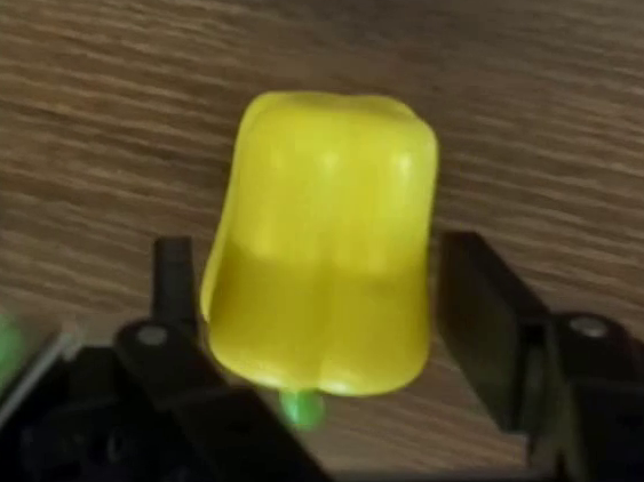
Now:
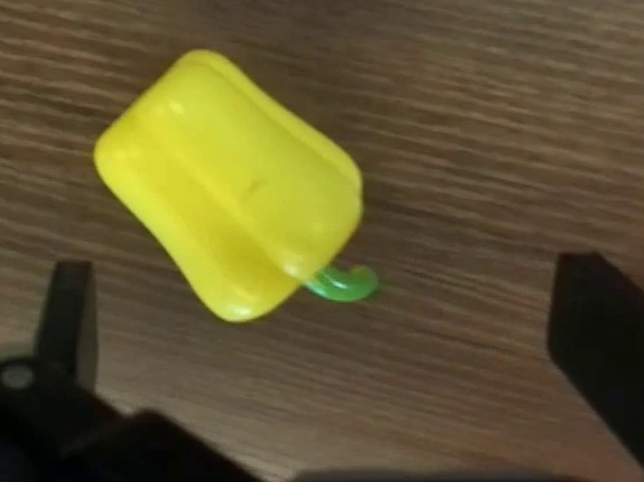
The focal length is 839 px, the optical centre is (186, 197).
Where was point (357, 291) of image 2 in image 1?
hidden
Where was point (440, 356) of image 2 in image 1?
hidden
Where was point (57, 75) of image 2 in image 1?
[133, 114]
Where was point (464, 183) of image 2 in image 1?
[599, 242]
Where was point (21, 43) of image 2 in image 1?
[93, 79]
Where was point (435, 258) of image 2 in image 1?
hidden
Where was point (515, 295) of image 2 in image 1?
out of view
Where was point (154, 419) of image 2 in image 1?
on the gripper
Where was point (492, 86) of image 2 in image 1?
[635, 132]
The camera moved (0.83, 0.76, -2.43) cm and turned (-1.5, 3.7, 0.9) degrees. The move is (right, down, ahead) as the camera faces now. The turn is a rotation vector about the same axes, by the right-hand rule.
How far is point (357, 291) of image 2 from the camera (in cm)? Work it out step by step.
Same point in image 1: hidden, so can't triangulate
Depth ≈ 23.1 cm
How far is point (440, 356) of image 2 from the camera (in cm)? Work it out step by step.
Same point in image 1: hidden, so can't triangulate
Depth ≈ 24.2 cm
